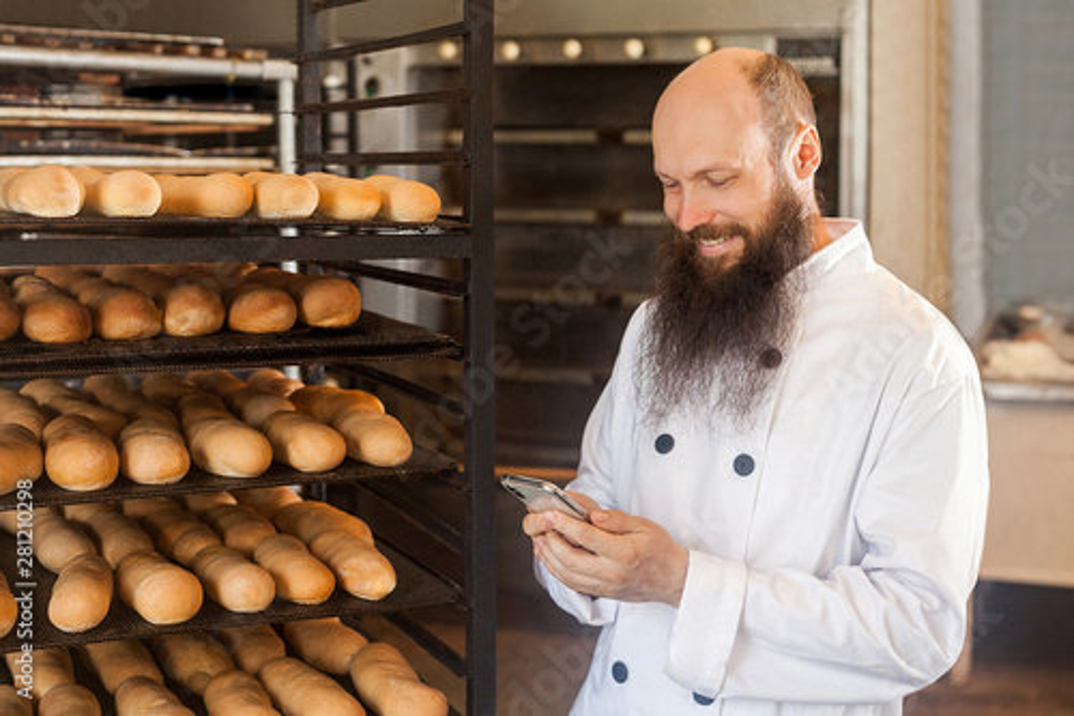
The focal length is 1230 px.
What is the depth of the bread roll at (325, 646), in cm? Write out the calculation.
Edges: (283, 624), (349, 668)
Real size ≈ 11.5 cm
Size in pixels = sqrt((349 - 283)^2 + (668 - 624)^2) = 79 px
Depth = focal length * real size / size in pixels = 1230 * 11.5 / 79 = 179.1 cm
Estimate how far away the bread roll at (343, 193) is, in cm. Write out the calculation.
Edges: (305, 176), (379, 191)
Real size ≈ 9.9 cm
Size in pixels = sqrt((379 - 305)^2 + (191 - 176)^2) = 76 px
Depth = focal length * real size / size in pixels = 1230 * 9.9 / 76 = 160.2 cm
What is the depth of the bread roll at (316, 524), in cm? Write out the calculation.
Edges: (274, 525), (367, 524)
Real size ≈ 13.7 cm
Size in pixels = sqrt((367 - 274)^2 + (525 - 524)^2) = 93 px
Depth = focal length * real size / size in pixels = 1230 * 13.7 / 93 = 181.2 cm
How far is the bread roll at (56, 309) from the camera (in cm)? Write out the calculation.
Edges: (19, 312), (90, 312)
Real size ≈ 9.1 cm
Size in pixels = 90 - 19 = 71 px
Depth = focal length * real size / size in pixels = 1230 * 9.1 / 71 = 157.6 cm
